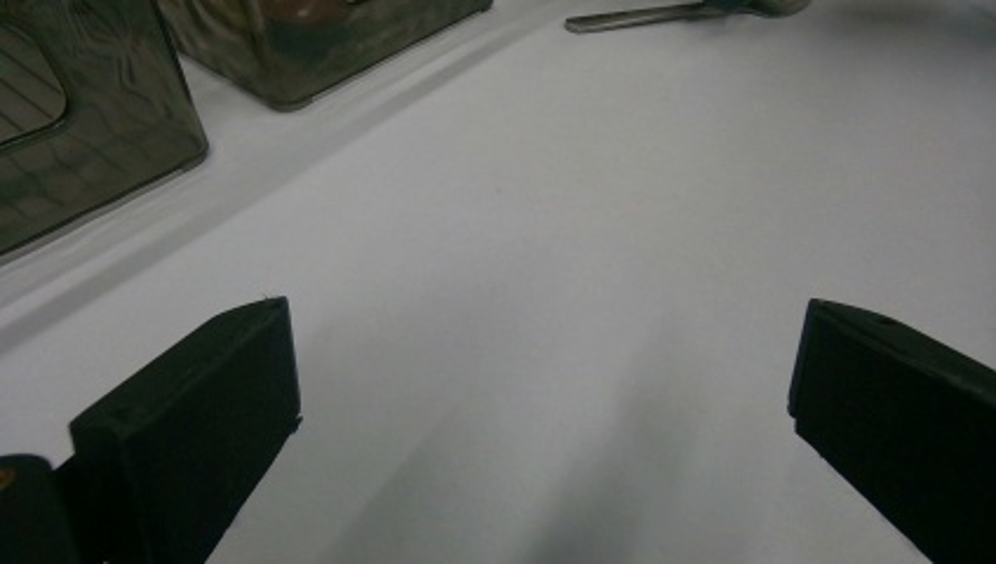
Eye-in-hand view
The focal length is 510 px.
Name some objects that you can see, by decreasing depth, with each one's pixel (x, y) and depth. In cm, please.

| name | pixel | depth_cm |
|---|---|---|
| dark transparent plastic container | [285, 52] | 19.4 |
| dark transparent plastic container | [97, 106] | 14.9 |

